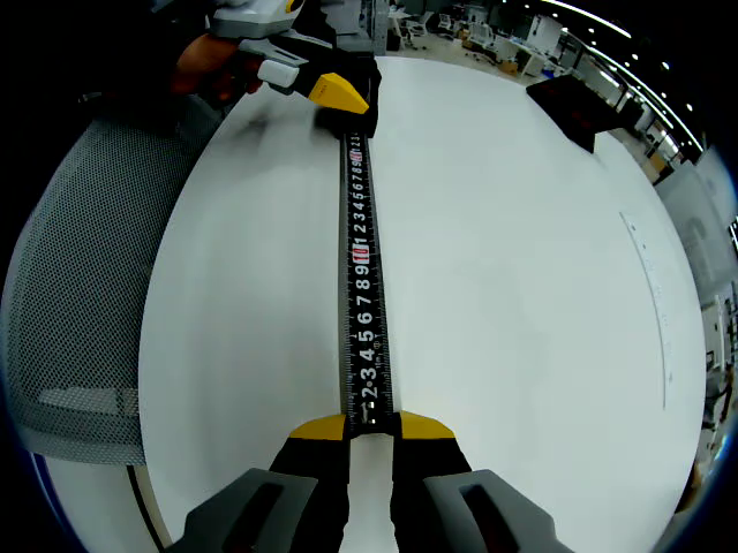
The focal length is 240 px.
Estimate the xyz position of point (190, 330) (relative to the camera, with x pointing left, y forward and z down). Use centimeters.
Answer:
(12.7, 13.5, 2.6)

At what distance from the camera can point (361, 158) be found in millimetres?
180

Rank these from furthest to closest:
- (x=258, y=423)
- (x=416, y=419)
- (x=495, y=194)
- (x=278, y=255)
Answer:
(x=495, y=194) → (x=278, y=255) → (x=258, y=423) → (x=416, y=419)

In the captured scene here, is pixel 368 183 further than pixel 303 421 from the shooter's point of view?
Yes

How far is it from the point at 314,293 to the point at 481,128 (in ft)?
0.878

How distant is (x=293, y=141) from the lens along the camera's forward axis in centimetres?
19.9

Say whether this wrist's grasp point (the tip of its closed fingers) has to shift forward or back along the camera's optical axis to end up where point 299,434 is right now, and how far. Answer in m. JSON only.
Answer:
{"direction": "back", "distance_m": 0.048}

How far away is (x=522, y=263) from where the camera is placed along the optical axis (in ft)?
0.529

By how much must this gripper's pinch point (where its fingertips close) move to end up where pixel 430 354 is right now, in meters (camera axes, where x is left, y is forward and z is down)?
(-0.030, 0.012, -0.026)

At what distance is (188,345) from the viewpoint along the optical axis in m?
0.132

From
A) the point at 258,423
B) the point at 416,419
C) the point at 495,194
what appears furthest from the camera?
the point at 495,194

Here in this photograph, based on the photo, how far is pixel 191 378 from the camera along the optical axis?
4.89 inches

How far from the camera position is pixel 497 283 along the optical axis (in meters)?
0.154

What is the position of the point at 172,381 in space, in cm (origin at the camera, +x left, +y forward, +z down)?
(14.2, 12.1, 6.3)

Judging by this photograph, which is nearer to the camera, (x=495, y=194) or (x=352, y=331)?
(x=352, y=331)

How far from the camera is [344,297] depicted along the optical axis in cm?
13.3

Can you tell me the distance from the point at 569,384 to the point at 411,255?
15.8 cm

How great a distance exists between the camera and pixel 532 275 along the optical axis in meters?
0.158

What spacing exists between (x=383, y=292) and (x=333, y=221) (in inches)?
2.63

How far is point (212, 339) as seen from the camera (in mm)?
135

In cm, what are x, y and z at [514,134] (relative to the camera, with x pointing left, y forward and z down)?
(-18.5, 22.6, -20.6)

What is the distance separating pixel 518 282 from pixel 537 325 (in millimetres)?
35

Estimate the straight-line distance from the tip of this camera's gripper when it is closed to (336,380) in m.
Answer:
0.028

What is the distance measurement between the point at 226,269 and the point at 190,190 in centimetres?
11.9

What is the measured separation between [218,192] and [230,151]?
6.7 cm

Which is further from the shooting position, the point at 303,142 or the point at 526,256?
the point at 303,142

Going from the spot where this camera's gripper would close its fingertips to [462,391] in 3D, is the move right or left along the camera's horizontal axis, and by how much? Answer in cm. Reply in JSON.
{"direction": "right", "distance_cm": 5.0}
